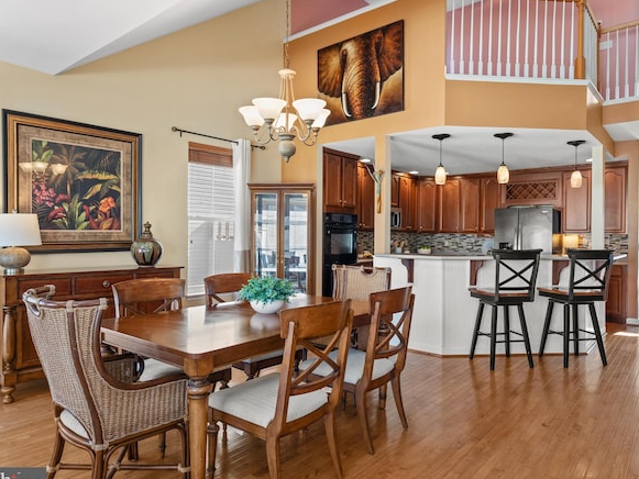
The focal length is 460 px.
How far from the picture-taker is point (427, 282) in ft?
16.1

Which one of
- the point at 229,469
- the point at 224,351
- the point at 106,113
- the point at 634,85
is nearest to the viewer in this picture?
the point at 224,351

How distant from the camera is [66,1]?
3.08 meters

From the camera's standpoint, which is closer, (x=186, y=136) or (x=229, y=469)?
(x=229, y=469)

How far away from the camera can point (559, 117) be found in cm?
480

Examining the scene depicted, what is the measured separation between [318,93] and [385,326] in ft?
11.9

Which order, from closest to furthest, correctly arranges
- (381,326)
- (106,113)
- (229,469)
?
(229,469), (381,326), (106,113)

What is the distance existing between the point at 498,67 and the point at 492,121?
1.96ft

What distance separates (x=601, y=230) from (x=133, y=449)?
17.6 ft

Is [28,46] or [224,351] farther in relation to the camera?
[28,46]

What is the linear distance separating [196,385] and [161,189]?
10.8 ft

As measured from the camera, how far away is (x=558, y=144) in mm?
5653

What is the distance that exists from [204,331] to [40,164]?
260 centimetres

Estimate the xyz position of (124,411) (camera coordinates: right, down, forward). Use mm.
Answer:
(-825, 729, 1962)

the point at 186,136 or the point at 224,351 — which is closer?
the point at 224,351

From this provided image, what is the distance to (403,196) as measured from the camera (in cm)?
818

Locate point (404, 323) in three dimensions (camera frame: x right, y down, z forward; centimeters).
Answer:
(53, 53, 293)

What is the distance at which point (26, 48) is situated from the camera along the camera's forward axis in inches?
137

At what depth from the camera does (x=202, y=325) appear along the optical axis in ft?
8.33

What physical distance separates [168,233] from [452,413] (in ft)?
10.8

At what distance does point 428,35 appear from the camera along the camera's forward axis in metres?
4.78

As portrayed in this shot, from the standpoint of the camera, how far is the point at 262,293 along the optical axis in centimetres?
278

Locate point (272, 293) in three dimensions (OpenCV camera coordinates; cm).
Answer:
(-28, 33, 278)
